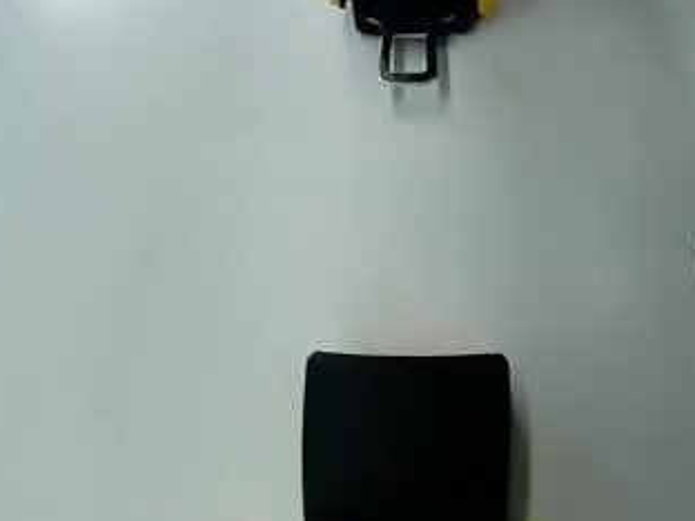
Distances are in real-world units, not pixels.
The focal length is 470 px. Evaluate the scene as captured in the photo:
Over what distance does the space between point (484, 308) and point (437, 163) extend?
0.05 meters

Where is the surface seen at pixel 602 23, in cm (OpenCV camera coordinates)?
(11.3, -11.4, 17.5)

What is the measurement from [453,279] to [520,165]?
0.05 m

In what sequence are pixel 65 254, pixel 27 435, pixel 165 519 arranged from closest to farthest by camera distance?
pixel 165 519
pixel 27 435
pixel 65 254

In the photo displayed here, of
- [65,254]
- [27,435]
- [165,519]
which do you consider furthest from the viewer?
[65,254]

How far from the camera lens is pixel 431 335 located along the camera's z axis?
138mm

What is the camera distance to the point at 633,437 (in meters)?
0.12

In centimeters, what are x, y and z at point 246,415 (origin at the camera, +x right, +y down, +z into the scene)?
(-3.2, 4.7, 14.0)

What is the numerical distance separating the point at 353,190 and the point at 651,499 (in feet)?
0.46

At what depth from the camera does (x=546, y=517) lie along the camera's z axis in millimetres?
112

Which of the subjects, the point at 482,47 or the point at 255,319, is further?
the point at 482,47

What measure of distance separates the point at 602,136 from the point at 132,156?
191 millimetres

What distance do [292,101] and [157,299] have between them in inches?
3.63

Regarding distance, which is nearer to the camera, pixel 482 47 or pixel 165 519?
pixel 165 519

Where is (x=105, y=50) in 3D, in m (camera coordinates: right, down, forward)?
(-0.142, -0.124, 0.229)

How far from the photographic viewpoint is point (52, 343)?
0.538 feet

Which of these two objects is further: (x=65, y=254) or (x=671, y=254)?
(x=65, y=254)

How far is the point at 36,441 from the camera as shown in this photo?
150mm

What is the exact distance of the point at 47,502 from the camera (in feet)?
0.46

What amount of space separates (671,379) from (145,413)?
17.4cm

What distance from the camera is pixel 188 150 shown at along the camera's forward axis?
18.3 centimetres

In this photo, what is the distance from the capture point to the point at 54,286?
17.4 cm

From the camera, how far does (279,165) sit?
0.17 m
